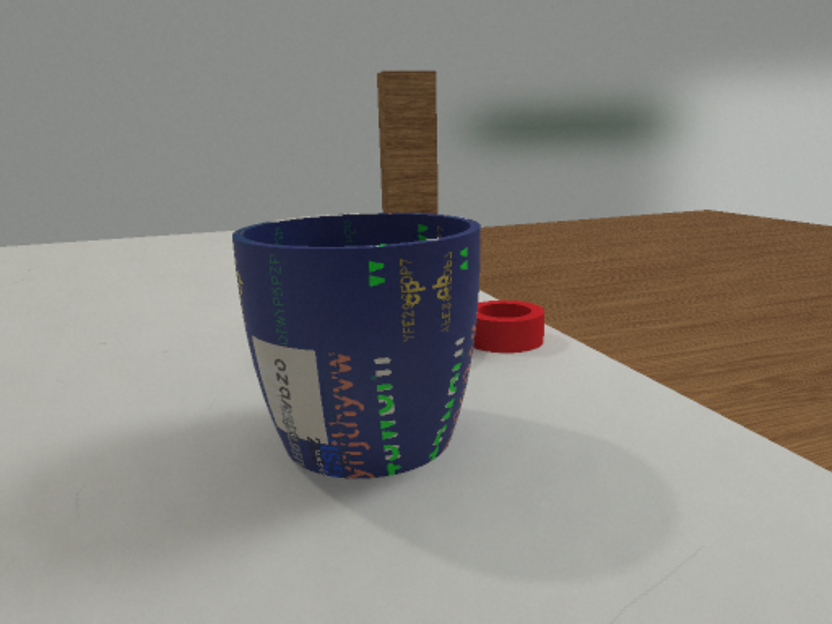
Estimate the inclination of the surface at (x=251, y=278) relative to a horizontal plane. 88 deg.
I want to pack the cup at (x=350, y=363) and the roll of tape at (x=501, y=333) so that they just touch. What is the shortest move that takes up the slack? 3 inches.
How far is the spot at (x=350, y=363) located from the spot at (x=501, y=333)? 6 inches.
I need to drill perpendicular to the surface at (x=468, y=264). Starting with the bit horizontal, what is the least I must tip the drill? 1 deg.
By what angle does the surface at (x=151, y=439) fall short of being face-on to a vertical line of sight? 0 deg.
